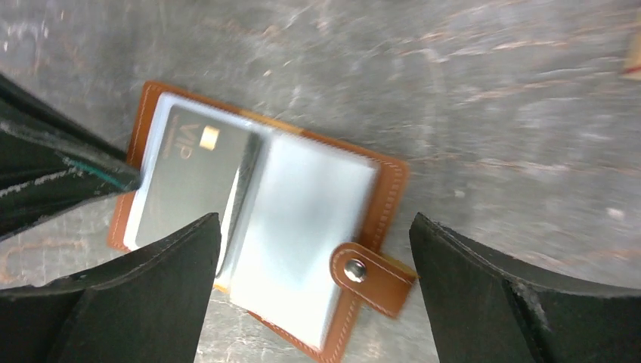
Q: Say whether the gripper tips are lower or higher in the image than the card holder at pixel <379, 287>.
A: higher
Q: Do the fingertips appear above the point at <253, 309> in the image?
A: yes
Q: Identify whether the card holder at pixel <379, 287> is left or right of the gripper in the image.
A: right
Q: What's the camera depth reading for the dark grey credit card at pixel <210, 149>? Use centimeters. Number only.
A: 18.2
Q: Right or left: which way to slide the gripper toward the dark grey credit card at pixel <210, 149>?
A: left
